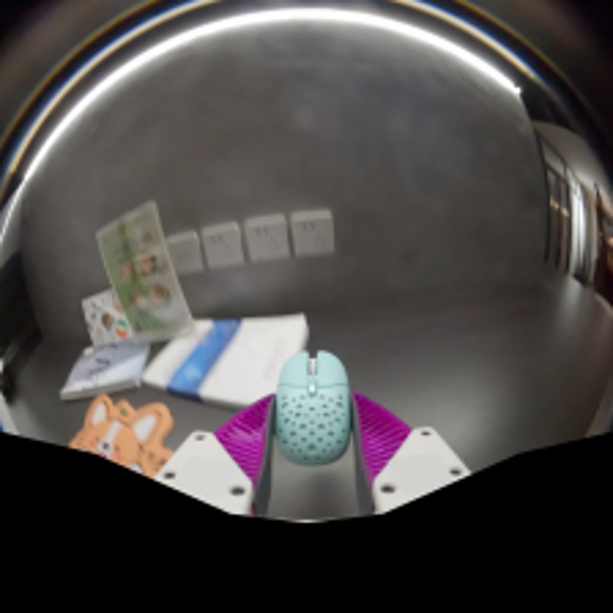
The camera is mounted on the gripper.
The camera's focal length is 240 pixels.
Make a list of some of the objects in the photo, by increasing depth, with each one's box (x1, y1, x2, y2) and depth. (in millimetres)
1. white and blue towel: [142, 315, 309, 408]; 402 mm
2. white wall socket: [167, 230, 205, 274]; 499 mm
3. white wall socket: [244, 213, 290, 263]; 504 mm
4. white wall socket: [203, 222, 244, 268]; 506 mm
5. white wall socket: [290, 211, 334, 257]; 509 mm

